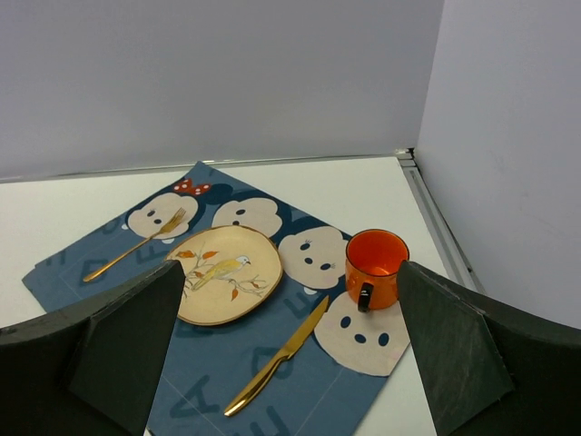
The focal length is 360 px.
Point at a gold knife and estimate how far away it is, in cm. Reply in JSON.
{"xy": [277, 355], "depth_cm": 47.9}
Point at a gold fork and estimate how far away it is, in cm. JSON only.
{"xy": [166, 227], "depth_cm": 68.6}
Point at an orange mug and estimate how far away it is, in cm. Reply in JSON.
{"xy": [375, 267], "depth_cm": 55.5}
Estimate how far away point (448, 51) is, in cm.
64.5
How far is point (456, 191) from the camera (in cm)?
65.7
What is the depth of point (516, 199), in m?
0.482
